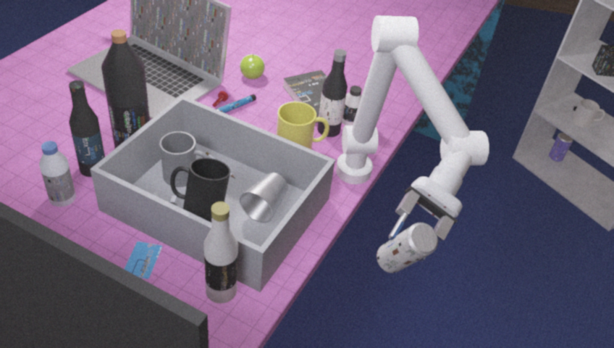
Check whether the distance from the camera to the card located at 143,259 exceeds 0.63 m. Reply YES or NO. YES
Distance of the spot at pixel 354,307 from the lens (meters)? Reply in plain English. It's 2.09 m away.
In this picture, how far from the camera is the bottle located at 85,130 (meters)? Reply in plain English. About 1.28 m.
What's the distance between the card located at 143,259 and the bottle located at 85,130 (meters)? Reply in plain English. Around 0.30 m, point to point.
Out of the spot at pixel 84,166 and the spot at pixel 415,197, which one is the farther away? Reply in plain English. The spot at pixel 84,166 sits farther back.
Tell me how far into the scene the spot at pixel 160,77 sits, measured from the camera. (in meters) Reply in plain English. Somewhere near 1.64 m.
